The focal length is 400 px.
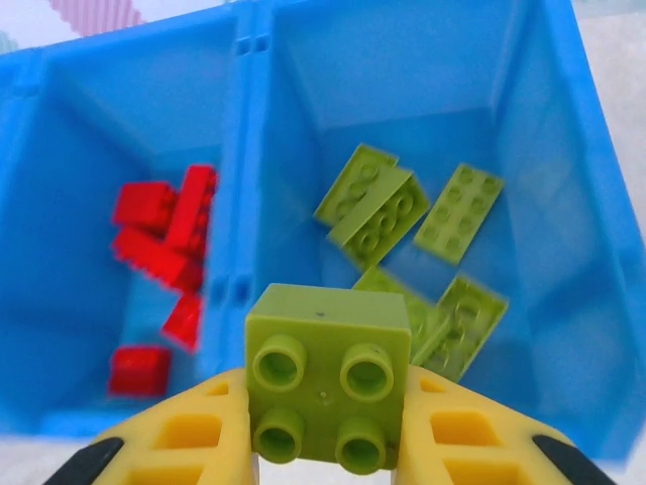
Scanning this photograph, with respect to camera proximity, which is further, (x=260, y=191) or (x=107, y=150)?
(x=107, y=150)

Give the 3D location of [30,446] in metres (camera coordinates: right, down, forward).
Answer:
(-0.207, 0.145, 0.283)

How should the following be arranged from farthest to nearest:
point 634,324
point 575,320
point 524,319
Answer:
point 524,319, point 575,320, point 634,324

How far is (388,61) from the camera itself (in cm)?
25.0

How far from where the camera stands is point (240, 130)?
0.633ft

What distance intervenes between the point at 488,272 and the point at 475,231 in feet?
0.09

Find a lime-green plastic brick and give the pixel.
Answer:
(328, 354)

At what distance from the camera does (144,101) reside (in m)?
0.29

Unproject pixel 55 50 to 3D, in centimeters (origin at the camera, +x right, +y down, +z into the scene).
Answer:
(-16.9, -12.4, 25.2)

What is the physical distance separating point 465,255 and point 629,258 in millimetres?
121

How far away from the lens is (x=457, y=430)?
0.07 meters

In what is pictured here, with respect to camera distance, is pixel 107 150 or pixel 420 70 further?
pixel 107 150

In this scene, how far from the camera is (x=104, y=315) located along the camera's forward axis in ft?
0.92

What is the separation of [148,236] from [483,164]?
0.24 meters

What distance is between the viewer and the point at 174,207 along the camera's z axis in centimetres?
29.6

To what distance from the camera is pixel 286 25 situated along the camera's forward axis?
0.23 meters

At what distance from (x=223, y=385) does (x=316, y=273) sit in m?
0.18

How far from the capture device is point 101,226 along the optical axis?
11.23 inches
